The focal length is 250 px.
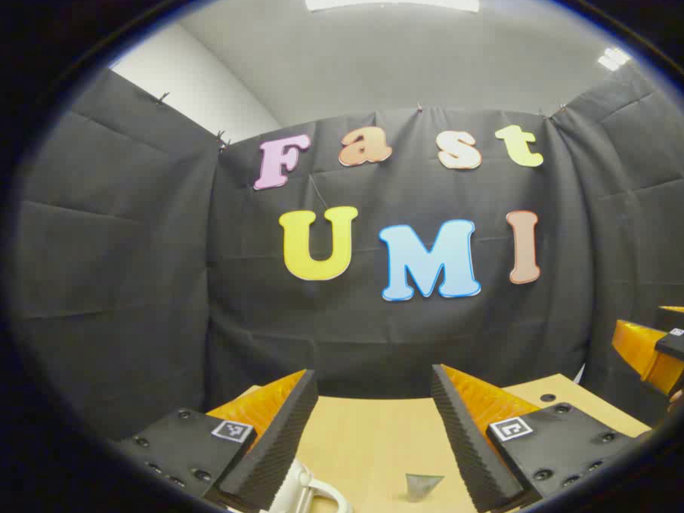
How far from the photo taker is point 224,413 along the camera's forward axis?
0.279 feet

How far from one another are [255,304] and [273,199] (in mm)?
576

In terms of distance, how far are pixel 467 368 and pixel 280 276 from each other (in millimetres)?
937

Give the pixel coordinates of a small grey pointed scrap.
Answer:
[422,483]

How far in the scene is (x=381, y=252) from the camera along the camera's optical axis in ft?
3.269

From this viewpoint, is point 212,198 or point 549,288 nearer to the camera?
point 549,288

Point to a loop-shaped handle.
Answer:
[303, 501]

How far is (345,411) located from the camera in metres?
0.642

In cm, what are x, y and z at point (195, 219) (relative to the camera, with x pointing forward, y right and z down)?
(112.9, -80.4, -22.6)

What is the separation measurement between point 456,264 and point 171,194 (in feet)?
4.530

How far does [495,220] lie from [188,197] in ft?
4.939

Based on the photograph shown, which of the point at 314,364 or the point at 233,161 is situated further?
the point at 233,161

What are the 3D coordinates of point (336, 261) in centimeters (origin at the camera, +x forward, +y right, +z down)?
(103.8, -2.3, 2.6)

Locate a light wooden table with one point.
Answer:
(374, 445)

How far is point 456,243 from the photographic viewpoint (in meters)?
0.910

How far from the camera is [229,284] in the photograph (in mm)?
1122

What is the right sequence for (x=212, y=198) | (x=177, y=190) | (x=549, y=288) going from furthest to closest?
(x=212, y=198), (x=177, y=190), (x=549, y=288)

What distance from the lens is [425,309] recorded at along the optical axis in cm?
90.4

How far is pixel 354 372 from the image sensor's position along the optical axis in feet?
3.052

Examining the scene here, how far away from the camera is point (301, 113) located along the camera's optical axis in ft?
8.314
